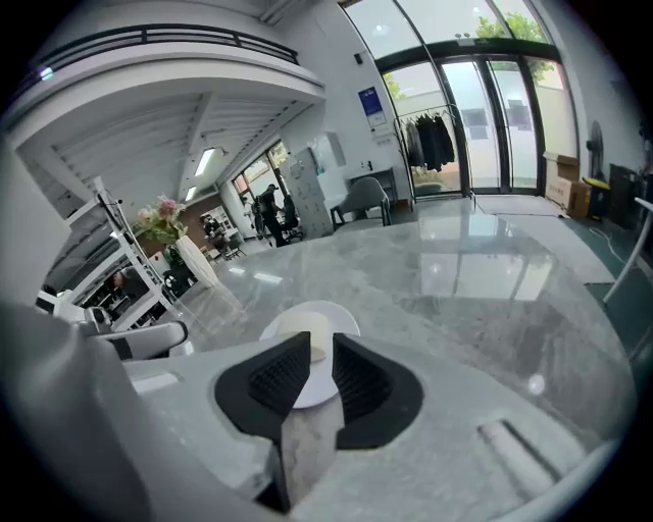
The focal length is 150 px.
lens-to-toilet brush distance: Not in frame.
